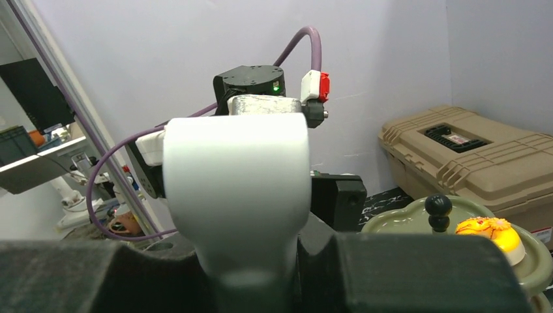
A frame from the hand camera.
The yellow pastry left or right of gripper? right
To line the gripper up with the black knob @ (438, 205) along the image's horizontal axis, should it move left or right? right
